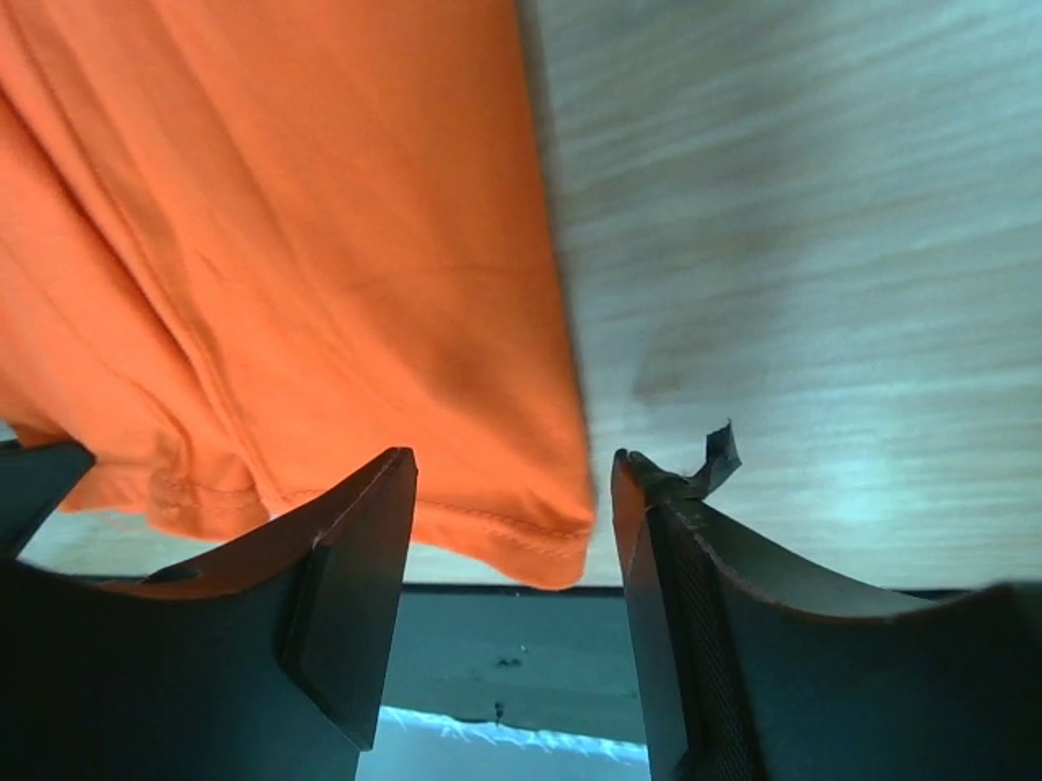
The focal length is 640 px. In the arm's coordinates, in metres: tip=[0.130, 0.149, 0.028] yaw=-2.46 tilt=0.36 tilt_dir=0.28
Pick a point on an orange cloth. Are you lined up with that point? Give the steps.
Orange cloth: at (277, 261)
Going straight down, the gripper lands at: (533, 421)
Error right in the image ≈ -0.066 m
Error up in the image ≈ 0.033 m
Image right, in the arm's axes = (cos(yaw), sin(yaw)) = (cos(-2.46), sin(-2.46)) = (-0.777, -0.630)
Image up, in the arm's axes = (-sin(yaw), cos(yaw)) = (0.630, -0.777)
Move = error right · image right + error up · image up = -0.066 · (-0.777, -0.630) + 0.033 · (0.630, -0.777) = (0.072, 0.016) m
New position = tip + move = (0.130, 0.149) + (0.072, 0.016) = (0.202, 0.165) m
Distance to move = √(0.072² + 0.016²) = 0.074 m
Lined up (within 0.02 m)? 0.074 ≥ 0.02, so no
